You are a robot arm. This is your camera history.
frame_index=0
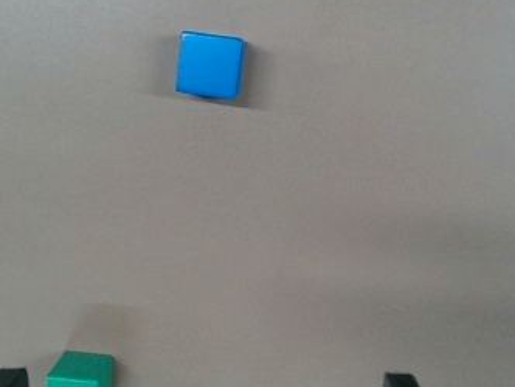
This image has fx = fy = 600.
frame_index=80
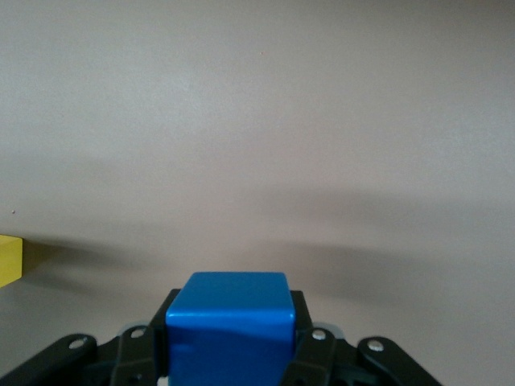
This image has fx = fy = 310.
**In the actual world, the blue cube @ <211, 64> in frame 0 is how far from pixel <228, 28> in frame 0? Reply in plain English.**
5.6 cm

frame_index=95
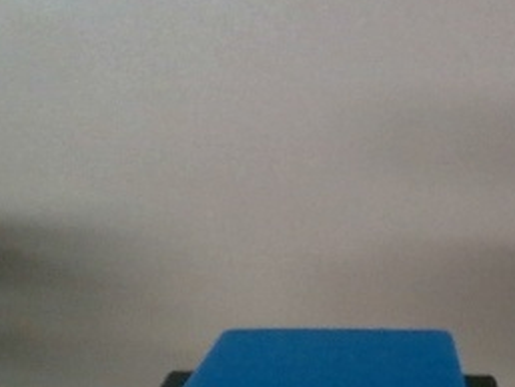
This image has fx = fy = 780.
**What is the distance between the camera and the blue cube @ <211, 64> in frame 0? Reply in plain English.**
48.4 cm or so.

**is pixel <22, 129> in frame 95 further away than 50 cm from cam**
No.

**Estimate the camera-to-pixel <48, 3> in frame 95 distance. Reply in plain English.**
Somewhere near 35.2 cm.

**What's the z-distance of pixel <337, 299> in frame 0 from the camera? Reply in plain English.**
Estimated at 57.5 cm.

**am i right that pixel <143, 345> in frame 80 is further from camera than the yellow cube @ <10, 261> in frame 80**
No.

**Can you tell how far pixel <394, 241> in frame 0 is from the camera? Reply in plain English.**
I'd estimate 56.1 cm.

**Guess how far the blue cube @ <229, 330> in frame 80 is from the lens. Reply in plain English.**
It's about 12.0 cm away.

